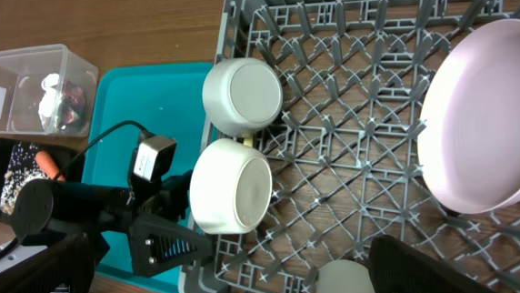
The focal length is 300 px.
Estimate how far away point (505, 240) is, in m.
0.337
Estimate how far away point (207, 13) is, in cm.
58.4
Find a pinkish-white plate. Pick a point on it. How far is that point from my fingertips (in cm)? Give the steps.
Where the fingertips would meet: at (230, 249), depth ~ 9.5 cm
Pinkish-white plate: at (471, 139), depth ~ 30.4 cm
Ahead = object depth - fingertip depth = 30.4 - 9.5 = 20.9 cm
Right of the fingertips ~ 25.0 cm
Down from the fingertips ~ -3.7 cm
Distance = sqrt(ahead**2 + right**2 + down**2) = sqrt(20.9**2 + 25.0**2 + (-3.7)**2) = 32.8 cm
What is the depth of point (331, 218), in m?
0.419
